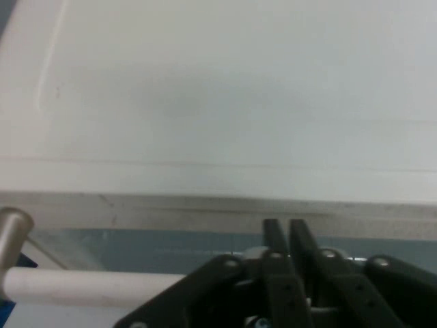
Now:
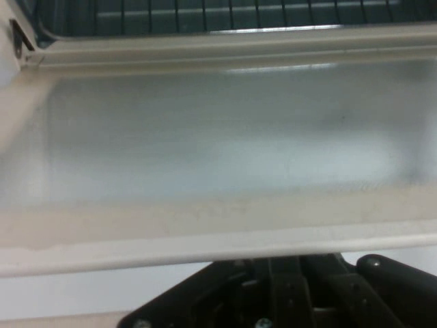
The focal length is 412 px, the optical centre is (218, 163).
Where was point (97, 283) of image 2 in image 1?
out of view
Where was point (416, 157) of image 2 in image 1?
out of view
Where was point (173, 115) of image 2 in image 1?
out of view
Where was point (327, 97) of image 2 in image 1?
out of view
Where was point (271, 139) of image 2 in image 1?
out of view
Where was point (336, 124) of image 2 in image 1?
out of view
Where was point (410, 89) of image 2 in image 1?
out of view
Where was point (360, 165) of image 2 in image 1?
out of view
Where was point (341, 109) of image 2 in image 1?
out of view
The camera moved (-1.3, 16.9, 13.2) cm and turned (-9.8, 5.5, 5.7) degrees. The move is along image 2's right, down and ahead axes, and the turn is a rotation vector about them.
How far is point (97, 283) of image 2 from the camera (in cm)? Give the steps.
Same point in image 1: out of view, so can't triangulate
Estimated depth ≈ 33.4 cm
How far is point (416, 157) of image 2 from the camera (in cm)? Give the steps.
Same point in image 1: out of view, so can't triangulate
Estimated depth ≈ 37.2 cm
